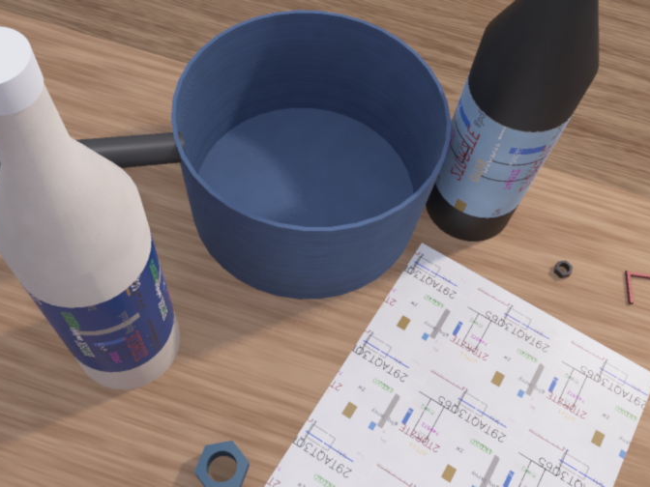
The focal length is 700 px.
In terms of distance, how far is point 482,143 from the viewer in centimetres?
48.4

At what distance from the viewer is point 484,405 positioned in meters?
0.522

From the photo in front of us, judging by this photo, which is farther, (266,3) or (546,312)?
(266,3)

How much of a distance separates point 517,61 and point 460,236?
19.4 centimetres

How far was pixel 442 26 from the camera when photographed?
1913 mm

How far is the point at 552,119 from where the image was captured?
0.449m

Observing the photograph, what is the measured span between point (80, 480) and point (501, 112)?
375mm

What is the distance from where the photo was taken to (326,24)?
1.819 ft

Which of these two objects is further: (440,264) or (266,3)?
(266,3)

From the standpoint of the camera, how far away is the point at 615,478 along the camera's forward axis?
50.2 centimetres

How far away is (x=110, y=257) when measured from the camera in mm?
351

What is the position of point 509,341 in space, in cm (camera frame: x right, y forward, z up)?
(14.5, 54.8, -7.7)

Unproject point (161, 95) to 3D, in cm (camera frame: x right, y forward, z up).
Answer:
(-15.1, 64.1, 13.7)

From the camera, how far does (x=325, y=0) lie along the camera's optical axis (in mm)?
1929

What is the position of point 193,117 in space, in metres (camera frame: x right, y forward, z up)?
(-0.103, 0.549, 0.099)

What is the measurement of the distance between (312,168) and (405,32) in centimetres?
139.9

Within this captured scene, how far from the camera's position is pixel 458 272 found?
1.885ft

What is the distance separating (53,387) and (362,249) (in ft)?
0.803

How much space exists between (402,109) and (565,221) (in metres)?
0.173

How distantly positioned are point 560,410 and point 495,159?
0.196 m
